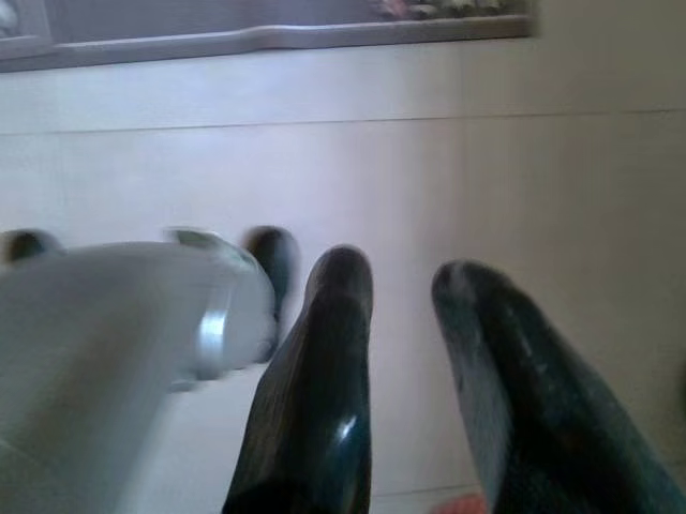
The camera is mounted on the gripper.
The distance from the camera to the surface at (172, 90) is 0.587 m.
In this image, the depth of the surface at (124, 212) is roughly 0.610 m.
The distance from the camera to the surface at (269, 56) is 0.584 m.
